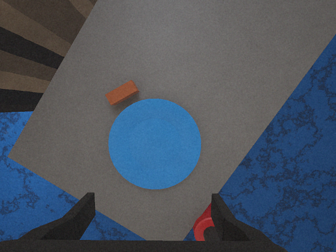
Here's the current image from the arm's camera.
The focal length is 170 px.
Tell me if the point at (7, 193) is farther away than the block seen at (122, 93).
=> Yes
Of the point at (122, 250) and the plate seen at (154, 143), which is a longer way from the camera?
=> plate seen at (154, 143)
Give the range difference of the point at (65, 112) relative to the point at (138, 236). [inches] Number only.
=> -29.7
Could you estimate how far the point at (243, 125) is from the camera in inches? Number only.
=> 17.0
